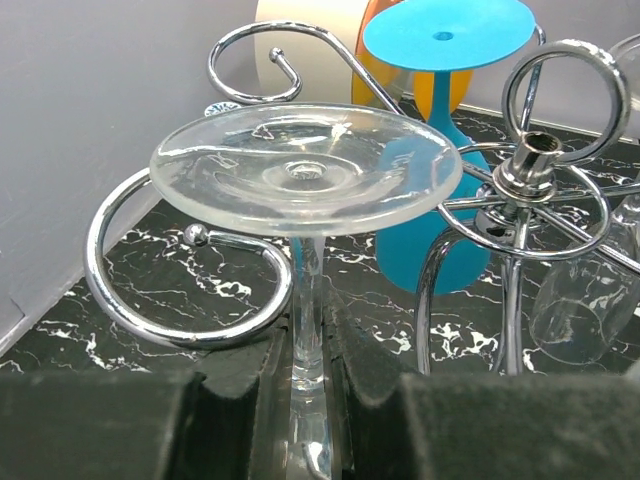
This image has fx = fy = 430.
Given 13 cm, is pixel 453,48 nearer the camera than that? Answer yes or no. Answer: no
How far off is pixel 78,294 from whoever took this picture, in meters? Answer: about 0.499 m
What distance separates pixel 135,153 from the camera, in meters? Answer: about 0.577 m
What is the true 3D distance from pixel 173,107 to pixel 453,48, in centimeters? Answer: about 53.8 cm
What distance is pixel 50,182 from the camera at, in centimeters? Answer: about 46.7 cm
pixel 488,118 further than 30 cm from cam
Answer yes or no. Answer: yes
